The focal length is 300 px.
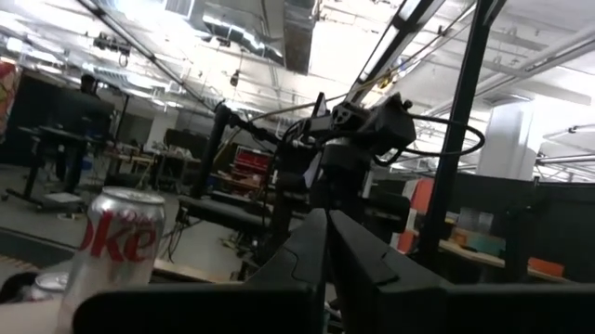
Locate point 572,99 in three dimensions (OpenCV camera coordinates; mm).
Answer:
(3193, -826, 3500)

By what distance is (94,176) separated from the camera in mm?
4271

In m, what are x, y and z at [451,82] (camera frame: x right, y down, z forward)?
(1.932, -1.124, 3.826)

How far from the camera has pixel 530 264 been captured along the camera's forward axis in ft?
6.98

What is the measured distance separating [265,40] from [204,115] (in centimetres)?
205.4

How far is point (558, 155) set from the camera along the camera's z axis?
14.293 ft

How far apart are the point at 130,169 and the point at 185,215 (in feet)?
13.49

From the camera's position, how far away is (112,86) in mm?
4842

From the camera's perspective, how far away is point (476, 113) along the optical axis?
4.34 meters

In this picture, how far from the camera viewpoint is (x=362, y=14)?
10.298ft

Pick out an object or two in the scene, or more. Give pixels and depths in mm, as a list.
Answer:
- silver Diet Coke can (122, 242): 253 mm

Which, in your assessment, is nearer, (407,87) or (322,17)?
(322,17)

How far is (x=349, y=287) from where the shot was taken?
0.256ft

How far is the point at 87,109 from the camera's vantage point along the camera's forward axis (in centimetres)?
378.1

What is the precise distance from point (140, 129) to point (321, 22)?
3.40m

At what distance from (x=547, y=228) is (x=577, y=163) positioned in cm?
276.6

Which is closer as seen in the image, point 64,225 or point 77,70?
point 64,225

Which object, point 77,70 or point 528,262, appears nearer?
point 528,262
